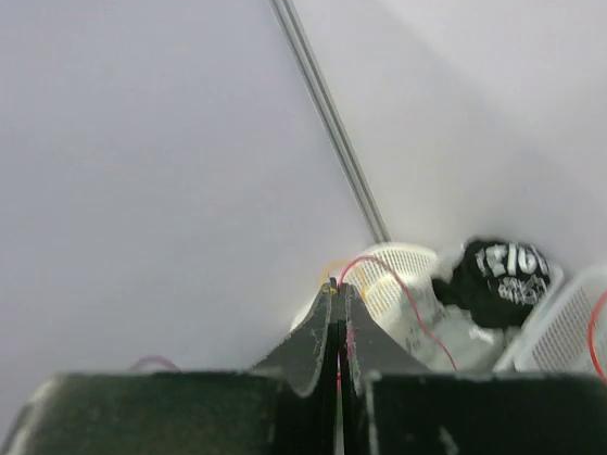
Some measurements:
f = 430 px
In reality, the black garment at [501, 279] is 6.3 inches wide.
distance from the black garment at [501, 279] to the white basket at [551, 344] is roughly 5.1 inches
